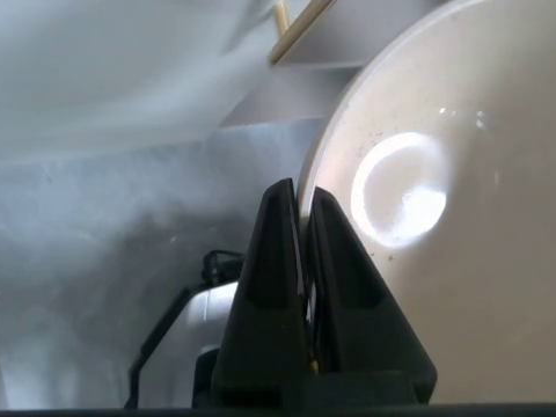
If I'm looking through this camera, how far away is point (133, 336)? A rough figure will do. 77 cm from the camera.
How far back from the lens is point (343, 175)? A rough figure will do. 16 cm.
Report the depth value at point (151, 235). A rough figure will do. 77 cm from the camera.
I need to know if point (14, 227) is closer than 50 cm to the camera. No.
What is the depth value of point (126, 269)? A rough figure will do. Roughly 75 cm.
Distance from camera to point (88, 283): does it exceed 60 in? No.
